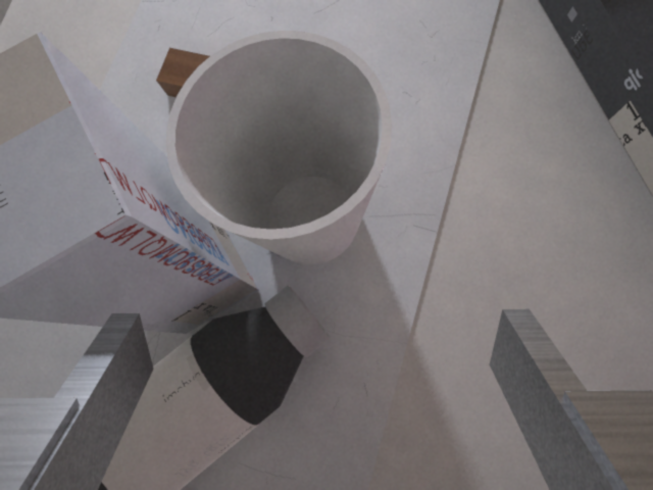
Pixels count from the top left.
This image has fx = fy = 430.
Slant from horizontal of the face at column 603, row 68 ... 90 degrees
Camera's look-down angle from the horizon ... 76 degrees
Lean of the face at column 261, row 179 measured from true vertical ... 7 degrees
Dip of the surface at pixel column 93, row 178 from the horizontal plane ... 0 degrees
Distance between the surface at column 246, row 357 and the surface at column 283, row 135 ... 3.8 inches
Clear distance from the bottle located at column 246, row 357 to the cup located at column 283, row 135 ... 0.5 inches
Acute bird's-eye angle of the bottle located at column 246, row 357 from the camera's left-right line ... 39 degrees
